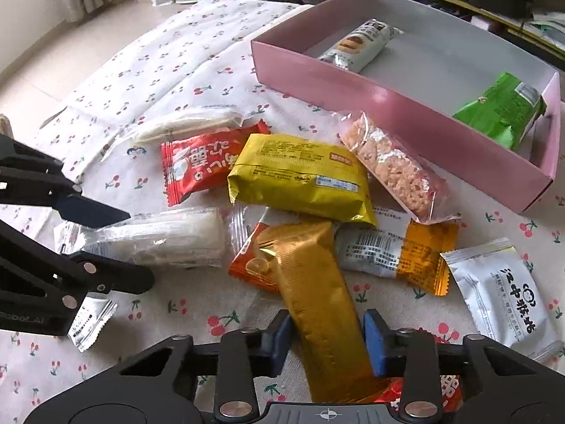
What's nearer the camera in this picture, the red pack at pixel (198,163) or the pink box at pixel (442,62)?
The red pack

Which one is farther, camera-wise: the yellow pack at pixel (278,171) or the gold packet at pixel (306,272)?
The yellow pack

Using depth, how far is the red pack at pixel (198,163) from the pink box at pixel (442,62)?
~0.265 meters

